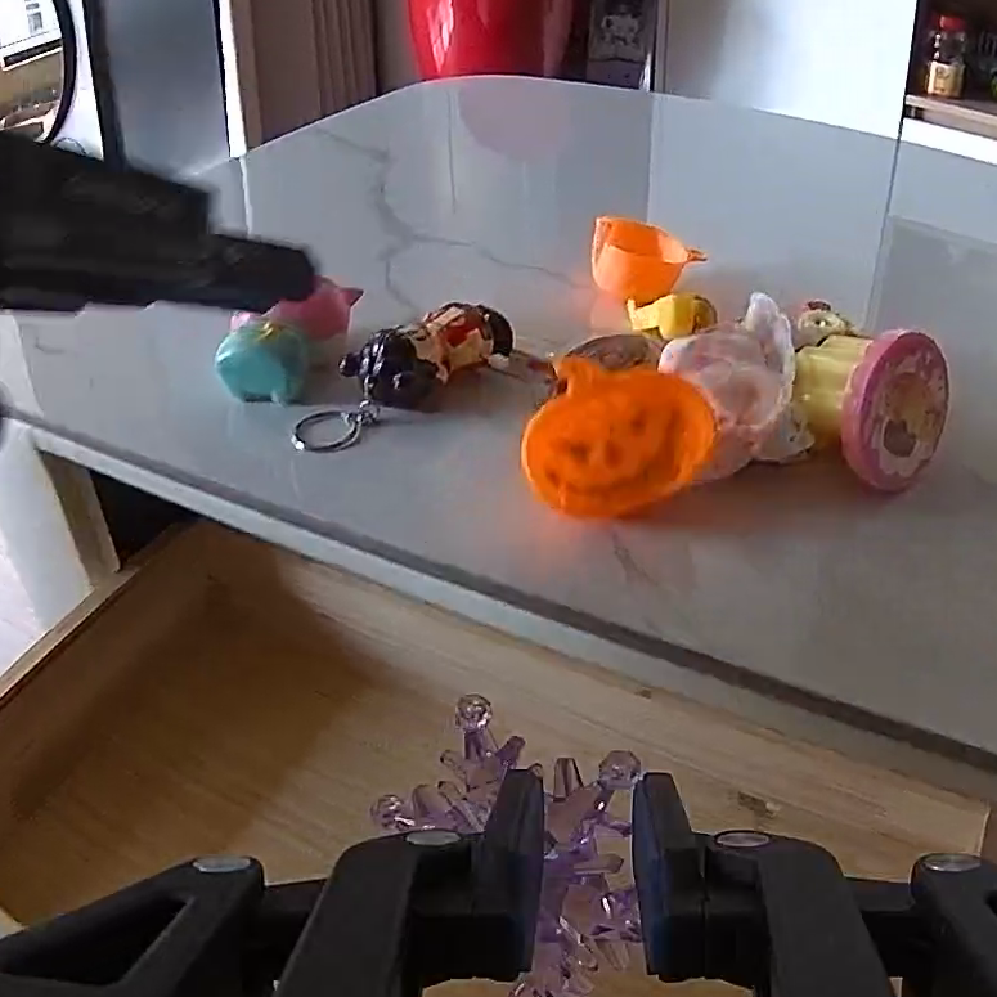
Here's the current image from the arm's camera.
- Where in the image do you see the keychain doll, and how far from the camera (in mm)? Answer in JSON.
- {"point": [435, 350], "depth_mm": 330}
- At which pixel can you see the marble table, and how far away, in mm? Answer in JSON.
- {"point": [827, 601], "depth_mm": 254}
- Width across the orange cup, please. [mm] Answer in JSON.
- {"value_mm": 40}
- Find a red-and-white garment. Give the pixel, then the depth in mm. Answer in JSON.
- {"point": null, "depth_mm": null}
